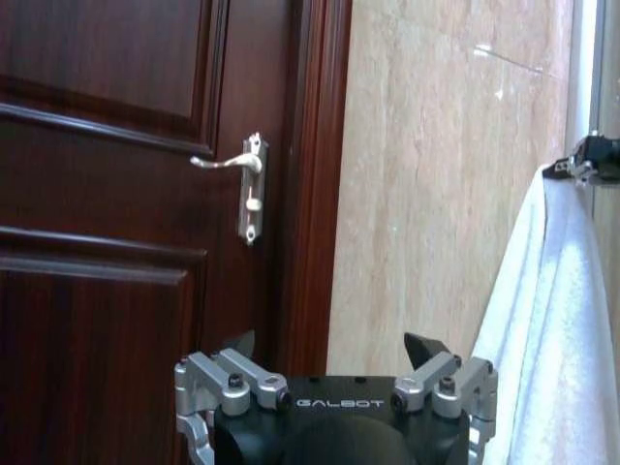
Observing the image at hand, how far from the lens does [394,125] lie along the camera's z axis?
0.532m

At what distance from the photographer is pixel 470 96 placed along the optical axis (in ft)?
1.902

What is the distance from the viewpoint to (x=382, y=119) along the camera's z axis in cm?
52.5

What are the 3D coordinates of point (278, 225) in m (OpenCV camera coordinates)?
(-0.068, -0.019, 0.544)

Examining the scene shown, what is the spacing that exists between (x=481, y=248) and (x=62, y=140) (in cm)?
72.3

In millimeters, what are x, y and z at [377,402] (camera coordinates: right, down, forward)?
(24, 49, 125)

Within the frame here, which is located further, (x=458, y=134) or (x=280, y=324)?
(x=458, y=134)

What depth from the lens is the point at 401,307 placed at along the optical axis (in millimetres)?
535

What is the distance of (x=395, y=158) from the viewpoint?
0.532 meters

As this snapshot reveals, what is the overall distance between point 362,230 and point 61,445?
0.533m

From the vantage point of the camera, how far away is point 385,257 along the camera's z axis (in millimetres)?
526

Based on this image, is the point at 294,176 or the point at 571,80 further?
the point at 571,80

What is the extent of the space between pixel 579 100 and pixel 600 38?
0.321ft

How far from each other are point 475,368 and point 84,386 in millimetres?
568

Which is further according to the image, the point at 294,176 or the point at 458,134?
the point at 458,134

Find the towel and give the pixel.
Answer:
(552, 330)

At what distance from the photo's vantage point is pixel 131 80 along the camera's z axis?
0.497 m

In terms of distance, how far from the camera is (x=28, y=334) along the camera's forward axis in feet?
1.505
